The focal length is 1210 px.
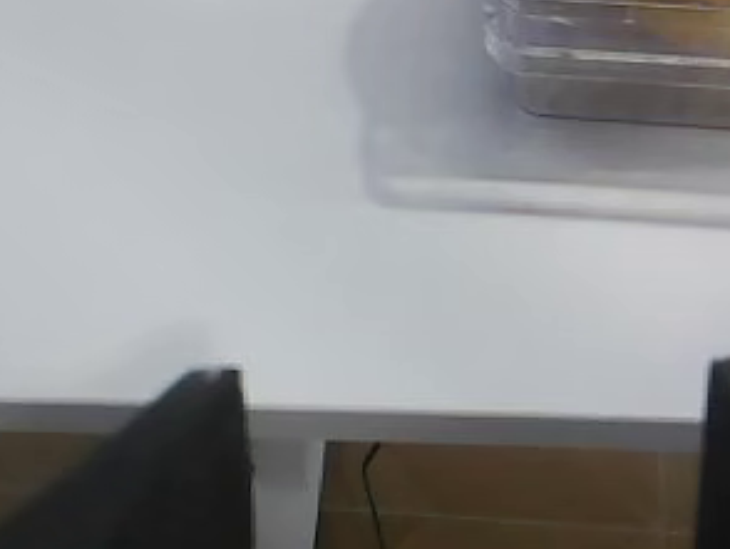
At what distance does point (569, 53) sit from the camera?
0.962 feet

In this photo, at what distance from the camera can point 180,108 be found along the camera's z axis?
352mm

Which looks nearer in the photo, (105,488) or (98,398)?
(105,488)

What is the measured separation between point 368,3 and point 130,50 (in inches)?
2.84

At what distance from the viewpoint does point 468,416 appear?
0.960 ft

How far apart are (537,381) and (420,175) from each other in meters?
0.070

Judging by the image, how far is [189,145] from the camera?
0.344 metres

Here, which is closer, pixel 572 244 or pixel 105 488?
pixel 105 488

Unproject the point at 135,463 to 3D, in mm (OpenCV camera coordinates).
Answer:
(-18, 14, 97)

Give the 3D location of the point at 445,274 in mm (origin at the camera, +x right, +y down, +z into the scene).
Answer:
(21, 0, 313)

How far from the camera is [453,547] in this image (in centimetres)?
110.6

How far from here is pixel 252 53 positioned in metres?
0.361

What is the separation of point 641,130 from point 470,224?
0.187ft

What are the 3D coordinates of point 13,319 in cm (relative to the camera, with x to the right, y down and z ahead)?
(-8.9, 1.1, 32.0)

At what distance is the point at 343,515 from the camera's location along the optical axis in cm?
113.2

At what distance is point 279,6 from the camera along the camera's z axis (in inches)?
14.59

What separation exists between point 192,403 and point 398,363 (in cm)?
19.4

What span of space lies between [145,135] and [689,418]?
16.9cm

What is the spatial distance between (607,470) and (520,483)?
0.081 metres

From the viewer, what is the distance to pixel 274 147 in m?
0.341
